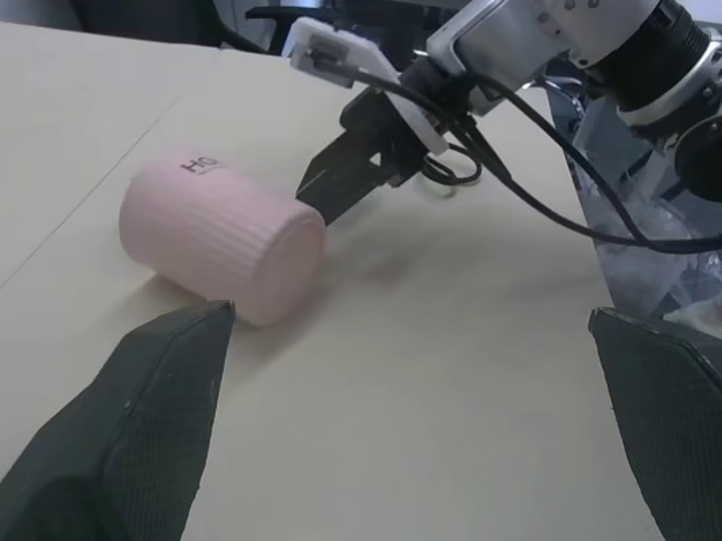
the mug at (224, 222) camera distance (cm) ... 30.1
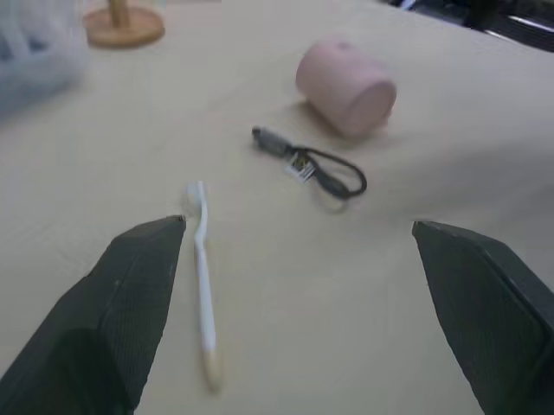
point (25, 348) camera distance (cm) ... 5.6
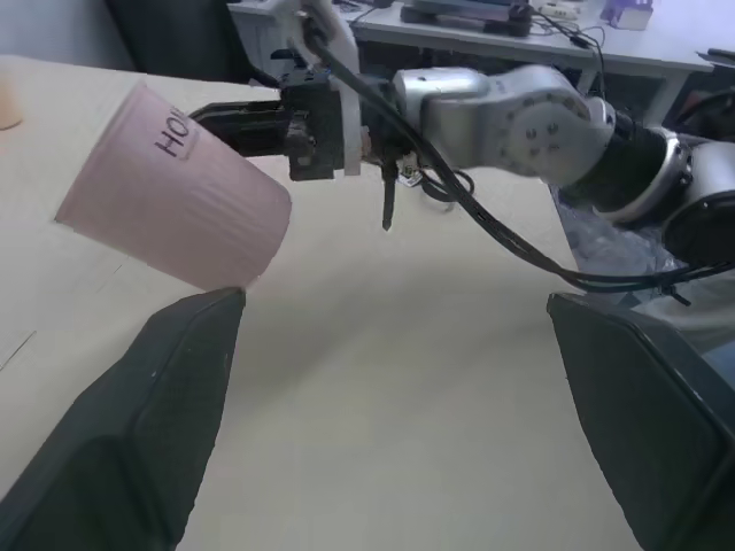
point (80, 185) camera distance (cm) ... 19.7
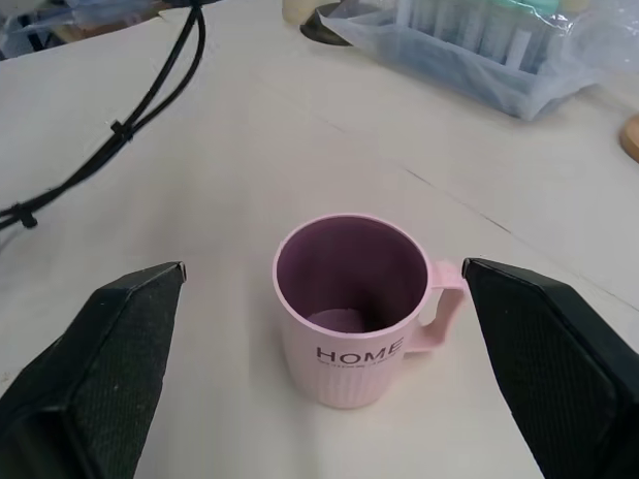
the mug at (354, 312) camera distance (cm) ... 26.9
